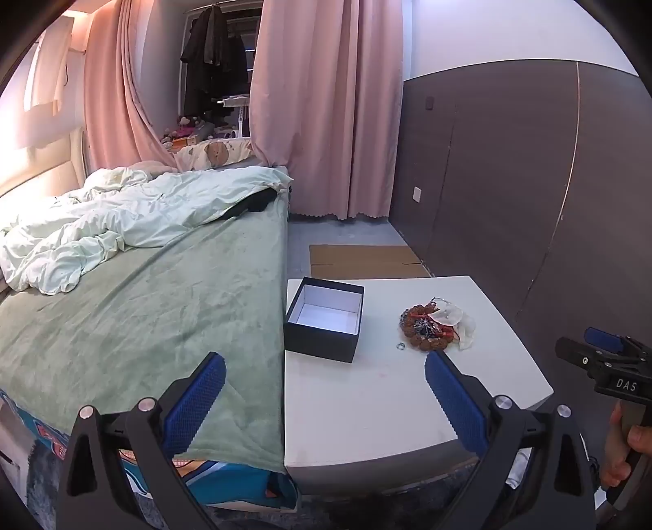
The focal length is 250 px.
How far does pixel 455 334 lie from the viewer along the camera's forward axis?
15.51 inches

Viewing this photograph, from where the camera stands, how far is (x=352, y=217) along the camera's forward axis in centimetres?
196.0

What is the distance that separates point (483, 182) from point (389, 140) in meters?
0.960

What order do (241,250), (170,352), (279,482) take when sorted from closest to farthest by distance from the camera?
(279,482) → (170,352) → (241,250)

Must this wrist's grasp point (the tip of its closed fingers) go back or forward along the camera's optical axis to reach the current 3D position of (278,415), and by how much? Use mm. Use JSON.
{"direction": "forward", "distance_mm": 157}

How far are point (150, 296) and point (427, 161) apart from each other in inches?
60.78

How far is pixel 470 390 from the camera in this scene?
0.074 metres

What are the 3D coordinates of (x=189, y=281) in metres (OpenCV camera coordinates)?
(-0.306, 0.005, 0.503)

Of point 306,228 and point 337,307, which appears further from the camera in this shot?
point 306,228

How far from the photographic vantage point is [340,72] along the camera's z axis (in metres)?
1.276

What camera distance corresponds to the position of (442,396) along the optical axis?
0.297 ft

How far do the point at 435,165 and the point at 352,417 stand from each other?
4.647ft

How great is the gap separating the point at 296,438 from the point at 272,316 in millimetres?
232

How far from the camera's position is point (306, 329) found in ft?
1.120

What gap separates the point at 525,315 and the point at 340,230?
4.631 ft

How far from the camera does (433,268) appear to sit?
4.536 ft

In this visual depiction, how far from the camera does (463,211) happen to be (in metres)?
1.062

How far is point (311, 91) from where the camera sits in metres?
1.369

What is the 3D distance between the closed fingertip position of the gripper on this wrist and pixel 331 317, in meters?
0.314

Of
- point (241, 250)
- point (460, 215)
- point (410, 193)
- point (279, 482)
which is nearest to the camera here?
point (279, 482)

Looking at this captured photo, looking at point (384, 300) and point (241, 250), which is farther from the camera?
point (241, 250)

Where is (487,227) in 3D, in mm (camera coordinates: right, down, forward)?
(693, -224, 898)

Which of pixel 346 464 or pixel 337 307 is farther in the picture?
pixel 337 307

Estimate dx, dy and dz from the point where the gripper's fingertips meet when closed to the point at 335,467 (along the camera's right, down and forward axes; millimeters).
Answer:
(12, 189, 108)

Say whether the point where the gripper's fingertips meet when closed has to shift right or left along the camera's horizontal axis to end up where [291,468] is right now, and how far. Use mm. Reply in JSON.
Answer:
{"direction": "left", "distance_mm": 40}

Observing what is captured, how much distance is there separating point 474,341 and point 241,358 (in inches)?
16.11

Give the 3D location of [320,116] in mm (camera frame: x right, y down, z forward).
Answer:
(-39, -1106, 1442)
